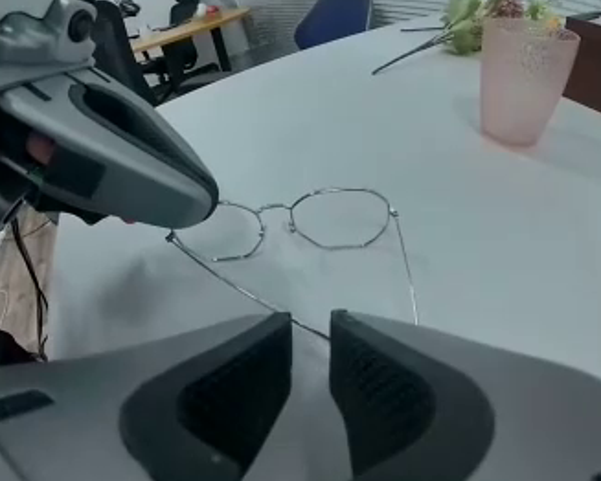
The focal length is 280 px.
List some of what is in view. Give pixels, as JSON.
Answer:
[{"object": "glasses", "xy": [313, 217]}]

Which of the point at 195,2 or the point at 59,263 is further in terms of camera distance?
the point at 195,2

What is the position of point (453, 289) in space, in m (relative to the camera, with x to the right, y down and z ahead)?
(0.081, 0.029, 0.141)

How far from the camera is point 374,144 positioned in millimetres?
233

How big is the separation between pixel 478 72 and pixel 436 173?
247 millimetres

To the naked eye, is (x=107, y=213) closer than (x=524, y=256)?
Yes

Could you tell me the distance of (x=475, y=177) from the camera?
0.608ft

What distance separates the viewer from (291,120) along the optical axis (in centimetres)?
28.8

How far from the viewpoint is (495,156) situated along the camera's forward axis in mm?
193

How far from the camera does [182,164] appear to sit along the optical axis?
0.421 feet

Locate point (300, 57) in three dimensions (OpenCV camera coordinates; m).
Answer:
(-0.002, -0.335, 0.442)

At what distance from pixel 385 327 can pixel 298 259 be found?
83mm

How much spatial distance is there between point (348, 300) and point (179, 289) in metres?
0.107

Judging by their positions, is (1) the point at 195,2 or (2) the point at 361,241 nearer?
(2) the point at 361,241

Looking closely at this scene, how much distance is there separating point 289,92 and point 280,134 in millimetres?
112

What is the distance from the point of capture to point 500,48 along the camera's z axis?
14.5 centimetres

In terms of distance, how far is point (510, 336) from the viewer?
118 millimetres

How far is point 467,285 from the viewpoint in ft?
0.460
